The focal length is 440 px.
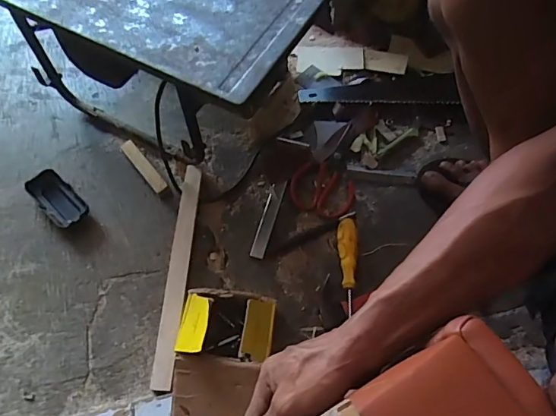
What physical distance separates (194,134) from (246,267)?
0.20m

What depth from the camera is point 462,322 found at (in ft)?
1.11

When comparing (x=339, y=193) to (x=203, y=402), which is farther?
(x=339, y=193)

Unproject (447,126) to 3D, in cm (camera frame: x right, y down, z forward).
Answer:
(28.8, -13.8, 74.4)

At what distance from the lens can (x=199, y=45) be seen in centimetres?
50.9

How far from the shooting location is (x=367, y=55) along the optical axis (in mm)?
813

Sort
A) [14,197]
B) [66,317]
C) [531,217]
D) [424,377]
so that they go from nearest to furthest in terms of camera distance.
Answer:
[424,377] → [531,217] → [66,317] → [14,197]

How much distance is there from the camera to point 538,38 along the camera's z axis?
14.44 inches

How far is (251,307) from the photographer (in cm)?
53.9

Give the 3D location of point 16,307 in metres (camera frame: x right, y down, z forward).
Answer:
(-0.366, 0.140, 0.614)

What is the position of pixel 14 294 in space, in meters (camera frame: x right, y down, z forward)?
(-0.374, 0.122, 0.623)

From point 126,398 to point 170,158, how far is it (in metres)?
0.36

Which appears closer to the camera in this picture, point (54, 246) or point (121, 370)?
point (121, 370)

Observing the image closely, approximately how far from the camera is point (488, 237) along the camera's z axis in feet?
1.16

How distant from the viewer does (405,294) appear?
357 millimetres

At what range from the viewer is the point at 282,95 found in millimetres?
776

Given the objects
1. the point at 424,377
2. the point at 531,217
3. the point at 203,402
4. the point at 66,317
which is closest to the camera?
the point at 424,377

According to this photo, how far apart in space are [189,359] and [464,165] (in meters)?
0.50

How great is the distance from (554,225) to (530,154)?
0.193ft

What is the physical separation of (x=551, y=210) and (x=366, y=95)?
474 millimetres

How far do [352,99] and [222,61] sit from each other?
32.8cm

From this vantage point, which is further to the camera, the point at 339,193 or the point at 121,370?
the point at 339,193

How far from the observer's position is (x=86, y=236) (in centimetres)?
65.6
